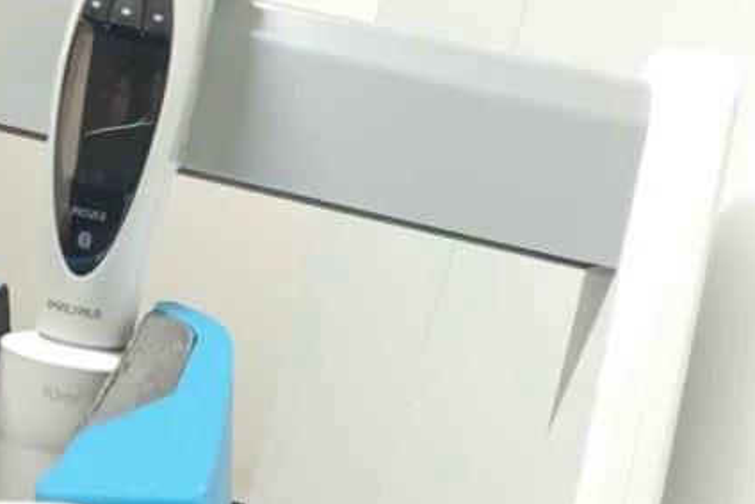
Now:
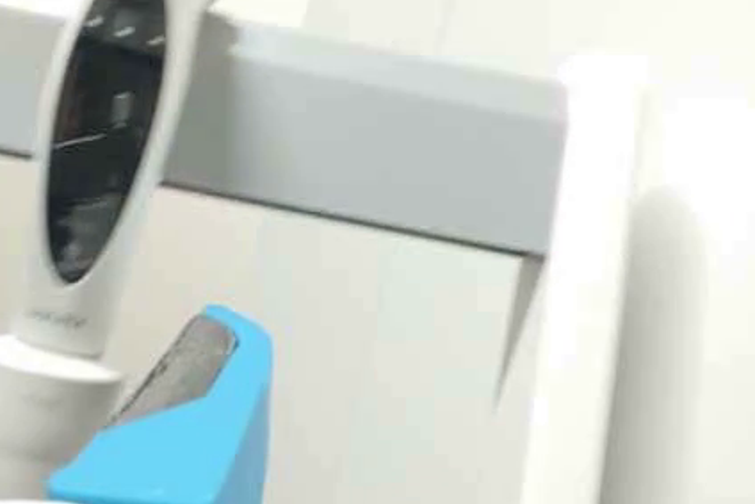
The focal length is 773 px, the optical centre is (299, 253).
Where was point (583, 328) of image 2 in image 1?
[649, 351]
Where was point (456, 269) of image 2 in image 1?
[518, 273]
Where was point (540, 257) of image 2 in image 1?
[609, 270]
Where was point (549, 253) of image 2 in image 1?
[618, 266]
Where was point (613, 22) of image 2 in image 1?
[705, 12]
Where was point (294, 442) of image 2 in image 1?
[343, 439]
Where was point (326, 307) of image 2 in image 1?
[382, 303]
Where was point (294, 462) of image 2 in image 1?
[342, 459]
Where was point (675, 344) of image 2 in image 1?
out of view
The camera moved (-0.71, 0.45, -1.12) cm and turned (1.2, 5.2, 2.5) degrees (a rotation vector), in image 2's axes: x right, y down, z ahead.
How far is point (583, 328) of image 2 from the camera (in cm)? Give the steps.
Match in image 1: (649, 351)
Lens distortion: small
With the camera's turn undone = (649, 351) rotated by (-1.2, -5.2, -2.5) degrees = (572, 350)
Parallax in y = 350 − 328 = 22 px
Pixels from centre = 350 − 253 = 97 px
Depth = (focal length × move down − pixels from centre × move ahead) ÷ parallax = (773 × 0.45 − 97 × (-1.12)) ÷ 22 = (347.85 − (-108.64)) ÷ 22 = 456.49 ÷ 22 = 20.7 cm
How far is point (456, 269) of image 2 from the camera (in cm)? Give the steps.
Match in image 1: (518, 273)
Lens distortion: small
With the camera's turn undone = (518, 273) rotated by (-1.2, -5.2, -2.5) degrees = (445, 281)
Parallax in y = 281 − 269 = 12 px
Pixels from centre = 281 − 253 = 28 px
Depth = (focal length × move down − pixels from centre × move ahead) ÷ parallax = (773 × 0.45 − 28 × (-1.12)) ÷ 12 = (347.85 − (-31.36)) ÷ 12 = 379.21 ÷ 12 = 31.6 cm
